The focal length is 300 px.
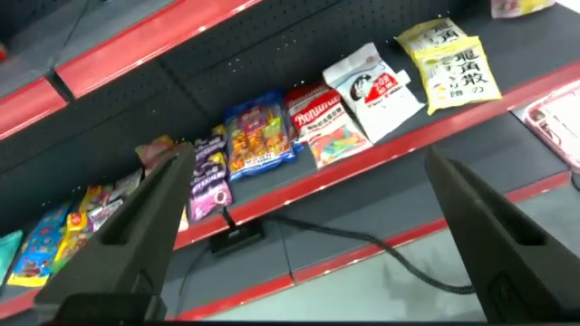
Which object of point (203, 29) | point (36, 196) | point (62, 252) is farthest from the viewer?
point (36, 196)

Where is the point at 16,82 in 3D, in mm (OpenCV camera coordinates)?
(-360, -115, 394)

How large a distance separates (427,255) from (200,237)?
689 millimetres

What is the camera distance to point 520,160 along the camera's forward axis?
0.90 metres

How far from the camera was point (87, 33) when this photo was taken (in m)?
0.40

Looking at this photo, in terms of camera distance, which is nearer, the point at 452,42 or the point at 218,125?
the point at 452,42

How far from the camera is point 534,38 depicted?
2.117 ft

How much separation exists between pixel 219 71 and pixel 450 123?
0.55 m

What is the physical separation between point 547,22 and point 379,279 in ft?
2.58

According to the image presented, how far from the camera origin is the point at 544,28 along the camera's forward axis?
0.65m

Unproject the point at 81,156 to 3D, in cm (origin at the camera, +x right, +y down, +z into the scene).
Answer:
(-59.1, -3.9, 84.5)

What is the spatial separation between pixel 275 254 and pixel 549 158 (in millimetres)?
881

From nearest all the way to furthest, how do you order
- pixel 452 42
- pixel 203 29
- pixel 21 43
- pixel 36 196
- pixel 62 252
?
pixel 203 29 → pixel 21 43 → pixel 452 42 → pixel 62 252 → pixel 36 196

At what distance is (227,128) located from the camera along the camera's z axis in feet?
2.57

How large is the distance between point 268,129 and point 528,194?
79.9 centimetres

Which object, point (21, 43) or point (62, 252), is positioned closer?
point (21, 43)

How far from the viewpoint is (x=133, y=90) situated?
0.73m

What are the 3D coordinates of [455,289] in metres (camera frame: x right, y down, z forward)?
(0.482, 0.348, 0.872)

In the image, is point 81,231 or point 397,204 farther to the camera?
point 397,204

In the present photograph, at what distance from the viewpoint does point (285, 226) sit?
3.449 ft

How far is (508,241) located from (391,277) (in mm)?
959

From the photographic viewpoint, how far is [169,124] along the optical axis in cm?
83.0

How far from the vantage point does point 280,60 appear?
0.76 metres
